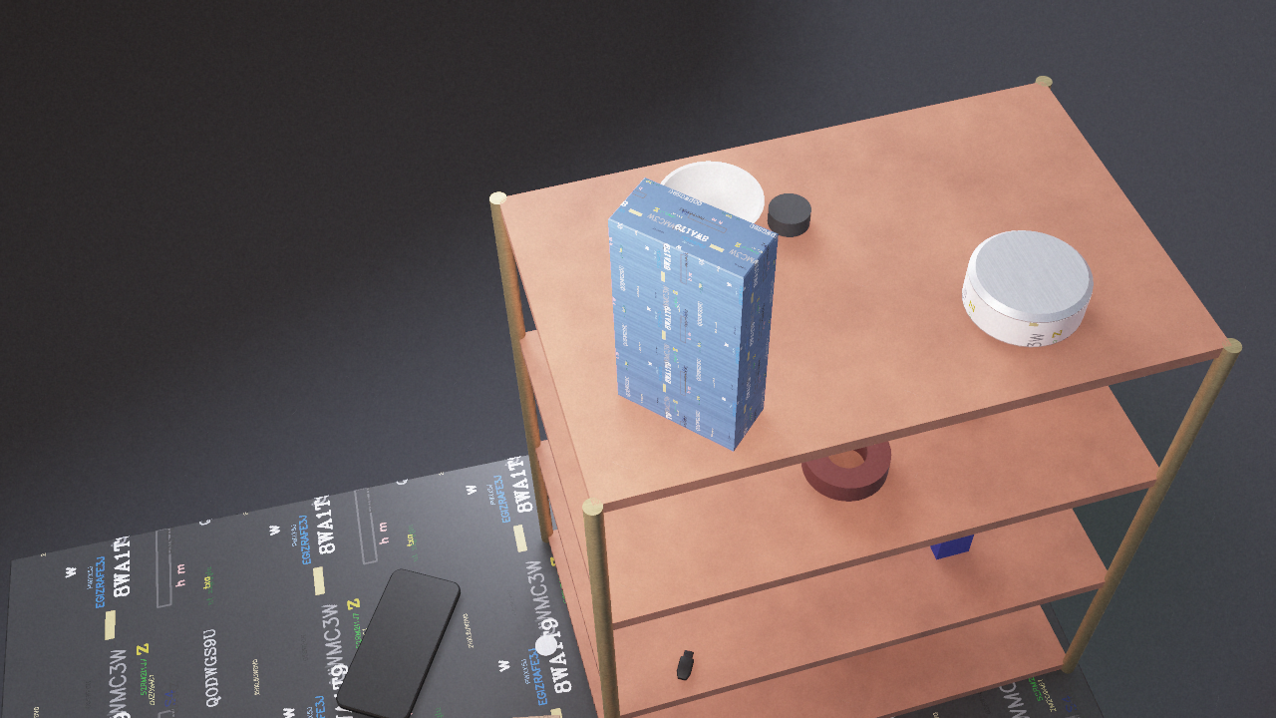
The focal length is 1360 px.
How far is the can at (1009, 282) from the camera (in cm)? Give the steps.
Actual size ≈ 8.3 cm
Edge pixels: (968, 269), (1086, 308)
Apparent size = sqrt((1086 - 968)^2 + (308 - 269)^2) = 124 px
Distance = focal length * actual size / apparent size = 1360 * 8.3 / 124 = 91.0 cm
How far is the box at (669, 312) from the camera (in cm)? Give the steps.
Actual size ≈ 9.9 cm
Edge pixels: (613, 308), (770, 321)
Apparent size = sqrt((770 - 613)^2 + (321 - 308)^2) = 158 px
Distance = focal length * actual size / apparent size = 1360 * 9.9 / 158 = 85.2 cm
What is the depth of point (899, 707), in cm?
130.6
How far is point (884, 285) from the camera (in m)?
0.981
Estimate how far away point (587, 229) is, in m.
1.022
